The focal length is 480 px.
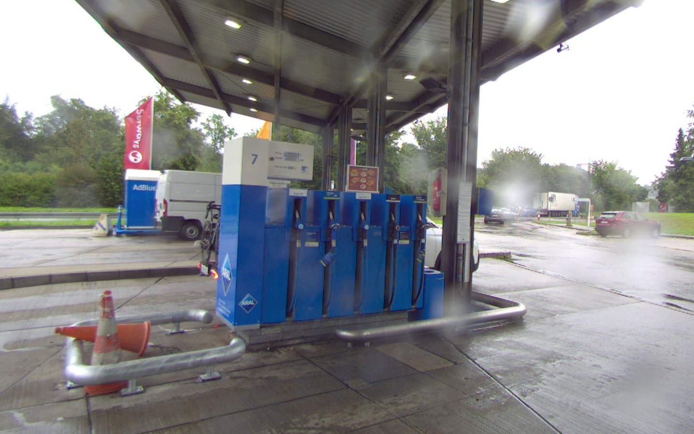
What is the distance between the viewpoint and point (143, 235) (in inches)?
756

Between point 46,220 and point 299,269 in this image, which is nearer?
point 299,269

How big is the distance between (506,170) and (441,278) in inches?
2792

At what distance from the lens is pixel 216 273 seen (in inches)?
197

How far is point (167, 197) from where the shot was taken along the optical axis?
17.2m

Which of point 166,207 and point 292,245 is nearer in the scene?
point 292,245

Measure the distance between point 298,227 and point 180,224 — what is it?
13.7 metres

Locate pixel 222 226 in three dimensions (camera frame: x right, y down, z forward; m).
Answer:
(-1.22, 0.09, 4.80)

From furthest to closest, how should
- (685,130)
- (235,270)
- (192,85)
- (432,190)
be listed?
(685,130), (192,85), (432,190), (235,270)

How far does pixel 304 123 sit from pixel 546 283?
20.1 metres

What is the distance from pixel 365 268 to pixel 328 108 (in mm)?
16260

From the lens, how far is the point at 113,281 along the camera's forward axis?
8.37 meters

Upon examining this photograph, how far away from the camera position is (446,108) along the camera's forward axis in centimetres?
627

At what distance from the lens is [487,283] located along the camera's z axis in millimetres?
8491

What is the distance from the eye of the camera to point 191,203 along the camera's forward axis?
695 inches

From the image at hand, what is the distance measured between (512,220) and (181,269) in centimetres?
5145

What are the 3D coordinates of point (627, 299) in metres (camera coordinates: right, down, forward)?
(4.41, 1.25, 7.25)

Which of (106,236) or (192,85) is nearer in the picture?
(106,236)

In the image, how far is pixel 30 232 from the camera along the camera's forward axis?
18.2 m

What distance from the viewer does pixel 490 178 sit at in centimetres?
7305

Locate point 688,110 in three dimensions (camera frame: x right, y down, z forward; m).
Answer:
(37.79, -11.22, 49.89)

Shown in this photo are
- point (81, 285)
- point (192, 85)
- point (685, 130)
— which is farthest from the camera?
point (685, 130)

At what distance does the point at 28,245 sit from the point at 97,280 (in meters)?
7.13
